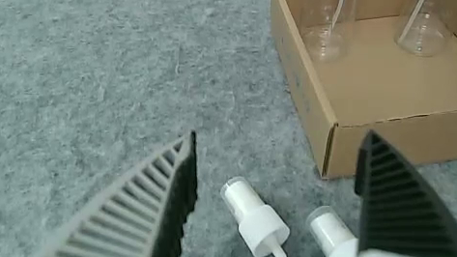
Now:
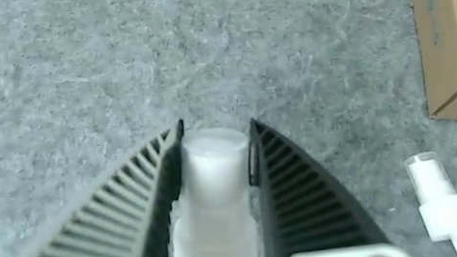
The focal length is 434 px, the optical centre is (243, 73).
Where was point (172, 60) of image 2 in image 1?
[70, 178]
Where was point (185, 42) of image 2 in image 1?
[82, 159]
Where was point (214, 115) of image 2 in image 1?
hidden
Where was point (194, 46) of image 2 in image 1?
[92, 161]
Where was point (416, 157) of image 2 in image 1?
[316, 218]
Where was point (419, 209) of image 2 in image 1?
out of view
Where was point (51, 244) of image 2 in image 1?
on the gripper
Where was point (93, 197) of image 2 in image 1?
on the gripper
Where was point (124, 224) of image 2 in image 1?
on the gripper
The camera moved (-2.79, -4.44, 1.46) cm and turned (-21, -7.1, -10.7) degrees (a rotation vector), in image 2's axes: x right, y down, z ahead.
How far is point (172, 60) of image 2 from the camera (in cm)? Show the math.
In image 1: (70, 178)
Lens distortion: small
Corrected for the turn = (70, 178) rotated by (21, 7.1, 10.7) degrees = (130, -11)
Parallax in y = -11 - 60 = -71 px
Pixels from centre = -11 - 73 = -84 px
Depth = (focal length * move down - pixels from centre * move ahead) / parallax = (434 * (-4.44) - (-84) * 1.46) / (-71) = (-1926.96 - (-122.64)) / (-71) = -1804.32 / (-71) = 25.4 cm
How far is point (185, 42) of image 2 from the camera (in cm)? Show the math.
In image 1: (82, 159)
Lens distortion: small
Corrected for the turn = (82, 159) rotated by (21, 7.1, 10.7) degrees = (142, -27)
Parallax in y = -27 - 42 = -69 px
Pixels from centre = -27 - 73 = -100 px
Depth = (focal length * move down - pixels from centre * move ahead) / parallax = (434 * (-4.44) - (-100) * 1.46) / (-69) = (-1926.96 - (-146)) / (-69) = -1780.96 / (-69) = 25.8 cm
